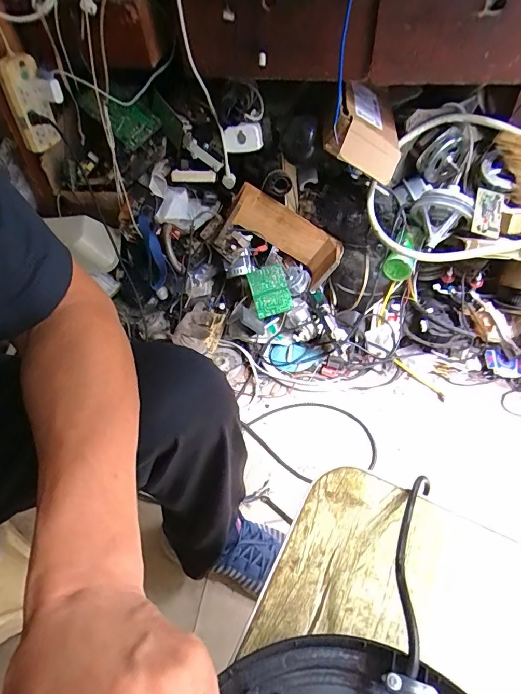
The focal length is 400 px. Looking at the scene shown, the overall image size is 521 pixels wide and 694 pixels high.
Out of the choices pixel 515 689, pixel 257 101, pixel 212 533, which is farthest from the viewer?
pixel 257 101

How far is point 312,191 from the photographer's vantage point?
1047 millimetres

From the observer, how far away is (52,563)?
0.218 metres

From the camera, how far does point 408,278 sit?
100.4 cm

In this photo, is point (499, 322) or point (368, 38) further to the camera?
point (499, 322)

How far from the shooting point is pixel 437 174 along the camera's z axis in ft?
3.321

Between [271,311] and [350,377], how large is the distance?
0.263 metres

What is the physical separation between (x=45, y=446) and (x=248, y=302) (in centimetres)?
80.7

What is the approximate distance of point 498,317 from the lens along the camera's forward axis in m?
0.984

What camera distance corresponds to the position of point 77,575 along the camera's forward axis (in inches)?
8.49

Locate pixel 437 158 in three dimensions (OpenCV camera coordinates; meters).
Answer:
(0.424, -0.453, 0.961)

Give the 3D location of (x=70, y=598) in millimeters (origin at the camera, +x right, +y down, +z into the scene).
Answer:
(-97, 129, 205)

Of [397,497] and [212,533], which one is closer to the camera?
[397,497]

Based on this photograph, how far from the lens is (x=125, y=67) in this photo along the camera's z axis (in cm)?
87.4

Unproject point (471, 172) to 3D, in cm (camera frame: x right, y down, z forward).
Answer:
(54.1, -44.7, 102.5)

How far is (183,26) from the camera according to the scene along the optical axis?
31.39 inches

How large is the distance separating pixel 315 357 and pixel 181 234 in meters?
0.476

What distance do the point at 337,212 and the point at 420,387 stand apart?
1.597 feet

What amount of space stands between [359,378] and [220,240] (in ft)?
1.629

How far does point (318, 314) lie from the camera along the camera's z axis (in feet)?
3.385

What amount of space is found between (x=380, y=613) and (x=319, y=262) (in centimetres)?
87.3

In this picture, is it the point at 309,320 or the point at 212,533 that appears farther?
the point at 309,320

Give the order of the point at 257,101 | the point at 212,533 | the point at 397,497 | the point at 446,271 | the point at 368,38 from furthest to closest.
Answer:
the point at 446,271
the point at 257,101
the point at 368,38
the point at 212,533
the point at 397,497
